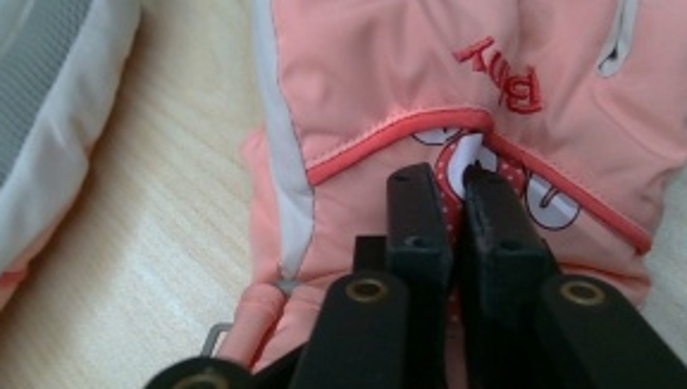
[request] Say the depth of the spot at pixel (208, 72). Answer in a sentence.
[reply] The spot at pixel (208, 72) appears at a camera distance of 149 mm.
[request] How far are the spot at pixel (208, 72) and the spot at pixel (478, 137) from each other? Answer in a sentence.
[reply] The 3D distance between the spot at pixel (208, 72) and the spot at pixel (478, 137) comes to 85 mm.
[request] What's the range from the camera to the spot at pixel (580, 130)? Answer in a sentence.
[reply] The camera sees the spot at pixel (580, 130) at a depth of 96 mm.
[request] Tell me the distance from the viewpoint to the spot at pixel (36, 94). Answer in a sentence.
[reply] Measured from the camera, the spot at pixel (36, 94) is 131 mm away.
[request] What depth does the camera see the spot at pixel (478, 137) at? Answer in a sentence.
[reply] The distance between the lens and the spot at pixel (478, 137) is 97 mm.
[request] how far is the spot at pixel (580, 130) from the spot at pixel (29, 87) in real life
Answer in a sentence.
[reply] A straight line from the spot at pixel (29, 87) to the spot at pixel (580, 130) would be 127 mm long.
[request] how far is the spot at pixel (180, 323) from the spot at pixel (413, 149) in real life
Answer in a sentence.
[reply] Going straight from the spot at pixel (413, 149) to the spot at pixel (180, 323) covers 76 mm.
